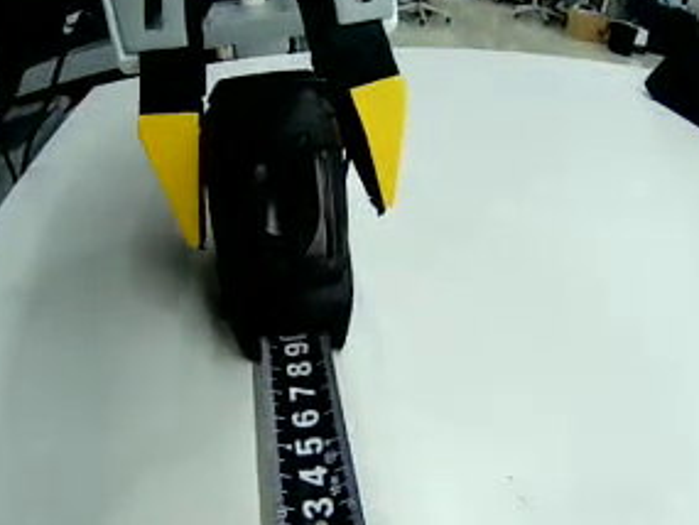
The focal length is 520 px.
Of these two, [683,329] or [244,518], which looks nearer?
[244,518]

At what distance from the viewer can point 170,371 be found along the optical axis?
17.4 centimetres

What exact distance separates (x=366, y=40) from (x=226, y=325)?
11.7 cm

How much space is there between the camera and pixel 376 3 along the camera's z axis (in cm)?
16.4

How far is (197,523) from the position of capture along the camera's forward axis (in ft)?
0.421

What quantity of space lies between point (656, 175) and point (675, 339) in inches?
6.67

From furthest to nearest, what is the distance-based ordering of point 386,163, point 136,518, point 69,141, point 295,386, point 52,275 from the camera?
1. point 69,141
2. point 52,275
3. point 386,163
4. point 295,386
5. point 136,518

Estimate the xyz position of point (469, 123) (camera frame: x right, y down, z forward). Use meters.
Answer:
(0.085, -0.099, 0.354)

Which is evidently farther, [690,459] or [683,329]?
[683,329]

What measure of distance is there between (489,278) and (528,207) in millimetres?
71

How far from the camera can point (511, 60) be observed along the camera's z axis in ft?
1.687

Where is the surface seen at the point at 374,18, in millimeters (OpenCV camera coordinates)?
(9, -85, 166)

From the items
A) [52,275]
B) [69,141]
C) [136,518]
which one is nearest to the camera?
[136,518]

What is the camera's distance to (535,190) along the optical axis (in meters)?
0.281

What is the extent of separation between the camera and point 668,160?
0.334m

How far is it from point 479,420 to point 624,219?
16.9 cm

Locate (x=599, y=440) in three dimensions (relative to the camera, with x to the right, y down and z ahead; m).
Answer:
(0.084, 0.056, 0.150)

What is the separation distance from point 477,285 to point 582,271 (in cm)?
5.5

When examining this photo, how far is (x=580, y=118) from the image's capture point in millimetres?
382

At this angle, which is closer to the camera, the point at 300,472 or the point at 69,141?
the point at 300,472

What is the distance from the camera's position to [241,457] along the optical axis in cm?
14.7

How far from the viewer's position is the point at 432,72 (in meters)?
0.455

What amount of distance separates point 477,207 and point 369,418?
14.2cm
